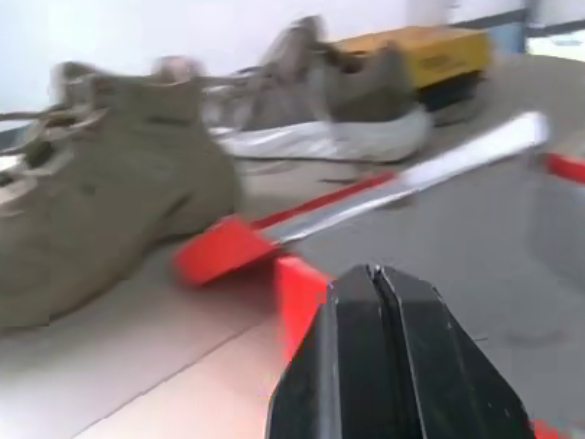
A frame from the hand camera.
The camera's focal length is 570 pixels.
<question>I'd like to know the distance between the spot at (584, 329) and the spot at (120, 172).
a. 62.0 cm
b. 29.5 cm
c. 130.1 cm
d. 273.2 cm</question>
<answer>b</answer>
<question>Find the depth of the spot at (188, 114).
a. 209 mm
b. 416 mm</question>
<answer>b</answer>
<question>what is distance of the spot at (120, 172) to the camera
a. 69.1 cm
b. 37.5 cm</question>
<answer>b</answer>
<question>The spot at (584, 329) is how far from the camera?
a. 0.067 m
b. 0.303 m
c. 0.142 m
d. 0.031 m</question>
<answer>b</answer>
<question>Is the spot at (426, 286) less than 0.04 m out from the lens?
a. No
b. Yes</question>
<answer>a</answer>
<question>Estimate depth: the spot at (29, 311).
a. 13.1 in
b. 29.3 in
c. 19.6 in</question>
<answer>a</answer>
